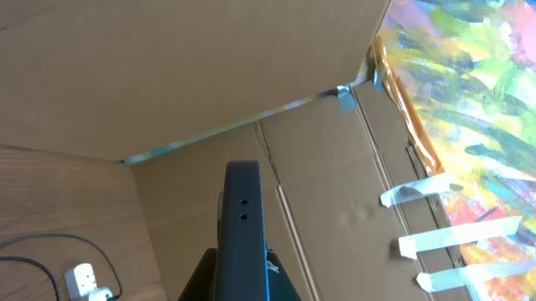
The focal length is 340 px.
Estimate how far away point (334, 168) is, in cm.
100.8
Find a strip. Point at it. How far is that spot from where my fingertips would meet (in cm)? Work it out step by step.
Where the fingertips would meet: at (243, 266), depth ≈ 9.5 cm
Strip: at (455, 235), depth ≈ 94.7 cm
Forward = object depth - fingertip depth = 94.7 - 9.5 = 85.2 cm
Right of the fingertips ≈ 59.6 cm
Down from the fingertips ≈ 21.7 cm
Distance = sqrt(forward^2 + right^2 + down^2) = sqrt(85.2^2 + 59.6^2 + 21.7^2) = 106.2 cm
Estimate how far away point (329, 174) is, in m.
1.01
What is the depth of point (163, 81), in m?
0.59
